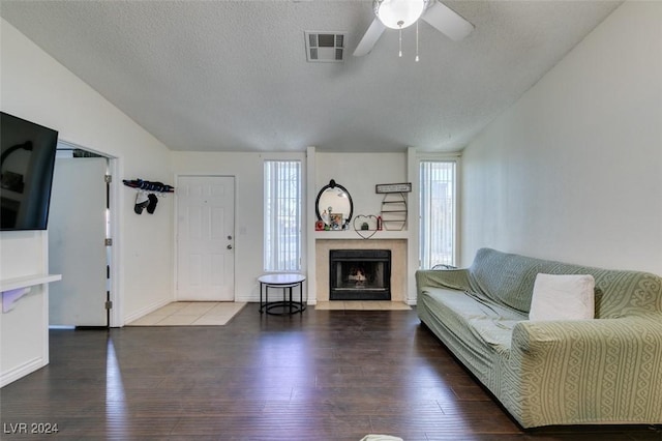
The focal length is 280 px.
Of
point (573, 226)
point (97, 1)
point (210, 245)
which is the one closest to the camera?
point (97, 1)

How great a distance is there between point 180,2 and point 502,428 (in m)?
3.49

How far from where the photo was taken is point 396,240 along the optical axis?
4359mm

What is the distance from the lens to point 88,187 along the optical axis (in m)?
3.20

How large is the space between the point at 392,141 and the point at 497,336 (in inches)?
113

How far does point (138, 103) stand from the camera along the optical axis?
3084 millimetres

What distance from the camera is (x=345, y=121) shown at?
345 centimetres

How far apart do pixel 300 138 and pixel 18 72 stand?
2.65 m

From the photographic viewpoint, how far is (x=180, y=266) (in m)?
4.34

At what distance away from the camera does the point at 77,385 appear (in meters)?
2.07

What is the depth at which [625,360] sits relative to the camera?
152 centimetres

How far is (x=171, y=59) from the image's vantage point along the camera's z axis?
7.98ft

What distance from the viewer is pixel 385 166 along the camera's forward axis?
4461 mm

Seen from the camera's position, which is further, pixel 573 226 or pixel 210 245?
pixel 210 245

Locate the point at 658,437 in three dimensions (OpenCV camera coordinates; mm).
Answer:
(1862, 1233, 1565)

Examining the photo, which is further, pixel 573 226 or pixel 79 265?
pixel 79 265

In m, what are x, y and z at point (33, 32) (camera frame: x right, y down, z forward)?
(-2.33, -1.47, 2.16)

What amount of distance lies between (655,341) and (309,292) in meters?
3.46

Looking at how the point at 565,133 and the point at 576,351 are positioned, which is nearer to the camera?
the point at 576,351

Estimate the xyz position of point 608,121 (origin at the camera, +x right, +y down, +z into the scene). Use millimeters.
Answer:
(2038, -725, 2020)

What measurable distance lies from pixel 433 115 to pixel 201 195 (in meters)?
3.57

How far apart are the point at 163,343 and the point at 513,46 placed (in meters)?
4.24

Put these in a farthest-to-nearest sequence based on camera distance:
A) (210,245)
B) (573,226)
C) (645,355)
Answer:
1. (210,245)
2. (573,226)
3. (645,355)
